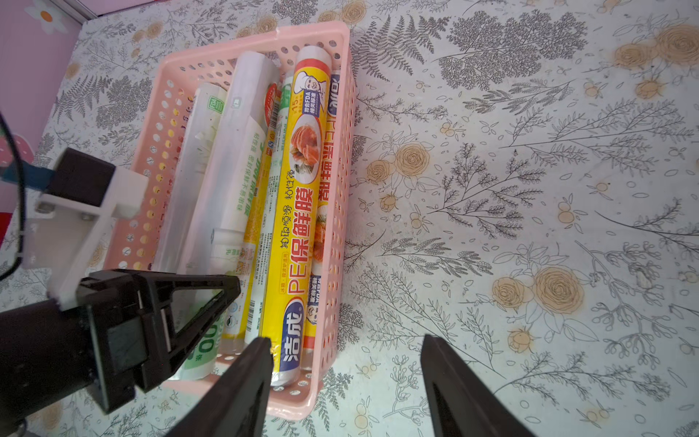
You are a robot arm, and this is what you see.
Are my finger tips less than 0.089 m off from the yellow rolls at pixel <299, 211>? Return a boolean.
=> false
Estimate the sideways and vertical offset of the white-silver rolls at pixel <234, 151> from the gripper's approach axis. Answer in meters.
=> left by 0.116 m, then up by 0.030 m
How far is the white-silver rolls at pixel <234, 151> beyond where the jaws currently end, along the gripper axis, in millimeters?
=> about 188 mm
